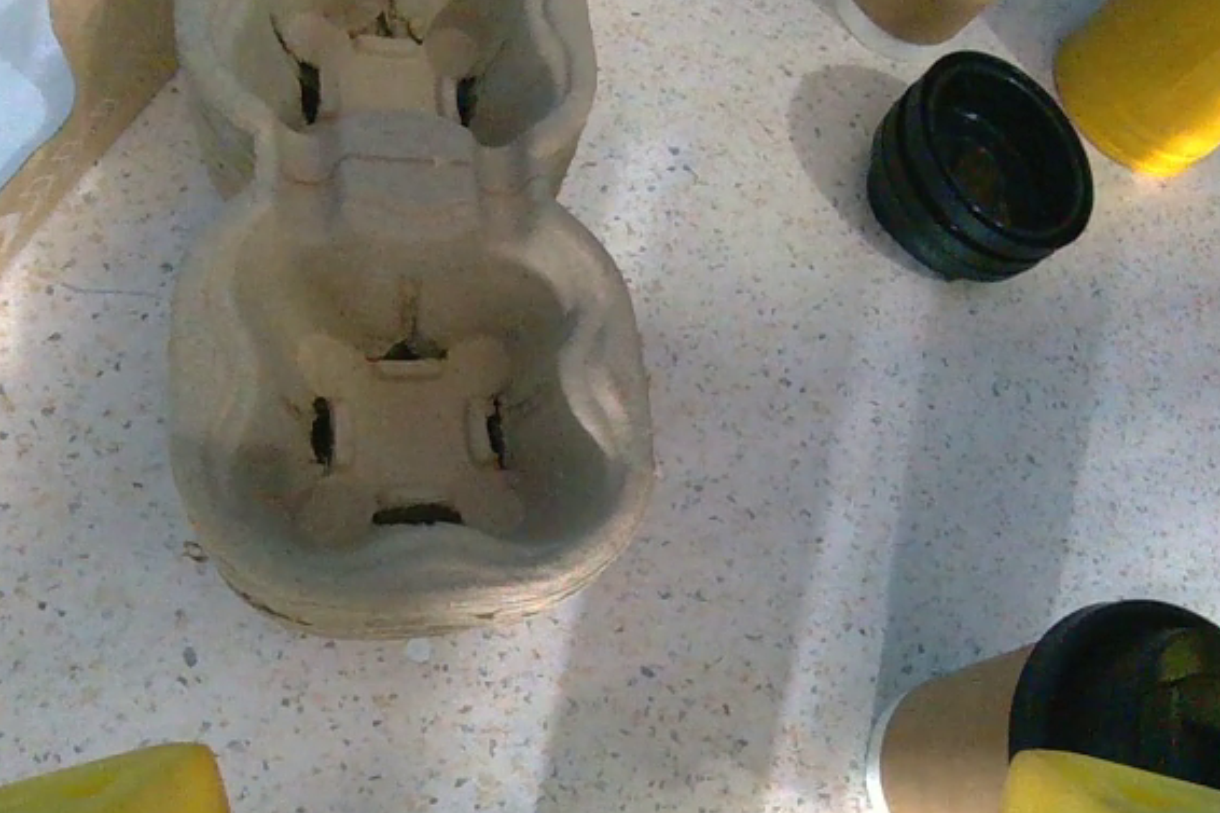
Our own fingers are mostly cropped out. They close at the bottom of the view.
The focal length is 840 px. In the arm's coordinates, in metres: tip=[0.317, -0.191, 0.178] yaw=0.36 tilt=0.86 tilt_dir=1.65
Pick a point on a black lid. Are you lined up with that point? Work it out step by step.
Black lid: pixel (1137, 682)
Spot straight below the gripper: (438, 790)
Error right in the picture ~ 0.149 m
Error up in the picture ~ 0.024 m
Picture right, in the arm's axes = (cos(yaw), sin(yaw)) = (cos(0.36), sin(0.36)) = (0.936, 0.352)
Picture up, in the arm's axes = (-sin(yaw), cos(yaw)) = (-0.352, 0.936)
Move = error right * picture right + error up * picture up = 0.149 * (0.936, 0.352) + 0.024 * (-0.352, 0.936) = (0.131, 0.075) m
Target = tip + move = (0.317, -0.191) + (0.131, 0.075) = (0.448, -0.116) m
Length of the move = sqrt(0.131**2 + 0.075**2) = 0.151 m
Lined up (within 0.02 m)? 0.151 >= 0.02, so no
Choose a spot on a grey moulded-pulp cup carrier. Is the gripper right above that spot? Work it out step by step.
Grey moulded-pulp cup carrier: pixel (412, 453)
Spot straight below the gripper: (438, 790)
Error right in the picture ~ -0.017 m
Error up in the picture ~ 0.085 m
Picture right, in the arm's axes = (cos(yaw), sin(yaw)) = (cos(0.36), sin(0.36)) = (0.936, 0.352)
Picture up, in the arm's axes = (-sin(yaw), cos(yaw)) = (-0.352, 0.936)
Move = error right * picture right + error up * picture up = -0.017 * (0.936, 0.352) + 0.085 * (-0.352, 0.936) = (-0.046, 0.074) m
Target = tip + move = (0.317, -0.191) + (-0.046, 0.074) = (0.271, -0.117) m
Length of the move = sqrt((-0.046)**2 + 0.074**2) = 0.087 m
Lined up (within 0.02 m)? 0.087 >= 0.02, so no
